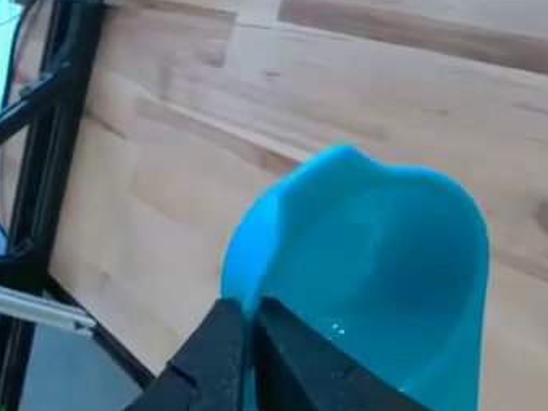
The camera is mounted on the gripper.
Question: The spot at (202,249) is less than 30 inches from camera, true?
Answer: Yep

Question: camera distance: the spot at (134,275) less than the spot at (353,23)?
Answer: Nope

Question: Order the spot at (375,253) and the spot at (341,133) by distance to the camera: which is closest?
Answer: The spot at (375,253)

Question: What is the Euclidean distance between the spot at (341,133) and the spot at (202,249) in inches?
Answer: 6.0 inches

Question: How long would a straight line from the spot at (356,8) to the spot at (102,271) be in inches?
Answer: 13.3 inches

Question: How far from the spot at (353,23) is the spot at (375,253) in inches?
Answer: 9.9 inches

